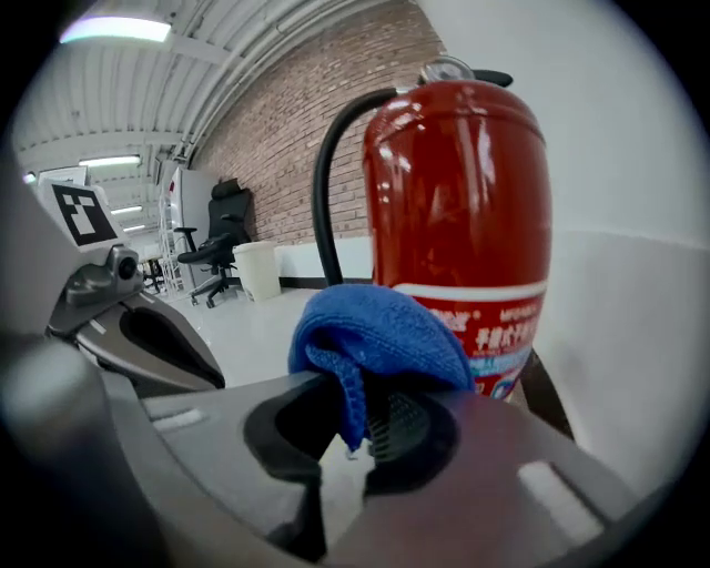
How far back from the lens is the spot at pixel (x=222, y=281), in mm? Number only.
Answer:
1239
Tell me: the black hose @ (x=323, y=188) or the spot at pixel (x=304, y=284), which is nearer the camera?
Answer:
black hose @ (x=323, y=188)
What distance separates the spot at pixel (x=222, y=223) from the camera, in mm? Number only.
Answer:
1264
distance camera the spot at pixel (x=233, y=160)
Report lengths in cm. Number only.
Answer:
143.0
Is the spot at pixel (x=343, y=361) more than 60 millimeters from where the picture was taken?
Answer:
yes
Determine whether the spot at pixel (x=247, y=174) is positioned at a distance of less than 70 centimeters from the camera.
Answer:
no
